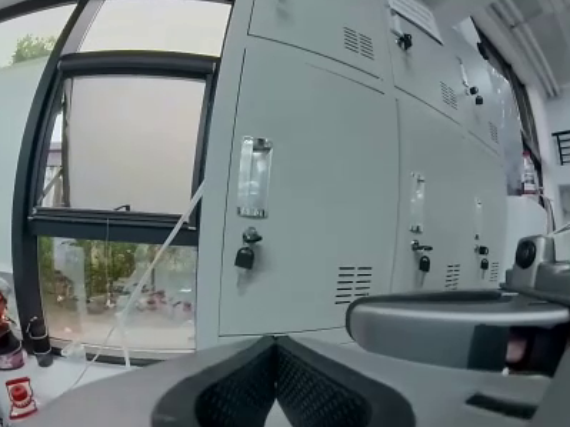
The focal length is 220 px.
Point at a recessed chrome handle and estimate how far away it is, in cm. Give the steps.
Location: (255, 176)
Opposite edges: (250, 217), (257, 137)
Size in pixels = sqrt((257 - 250)^2 + (217 - 137)^2) = 80 px
True size: about 10.8 cm
Distance from the camera = focal length * true size / size in pixels = 220 * 10.8 / 80 = 29.7 cm
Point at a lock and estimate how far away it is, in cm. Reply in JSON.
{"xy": [246, 252], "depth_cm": 25.9}
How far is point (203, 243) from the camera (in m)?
0.262
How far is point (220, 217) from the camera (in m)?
0.267
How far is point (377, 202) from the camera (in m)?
0.333
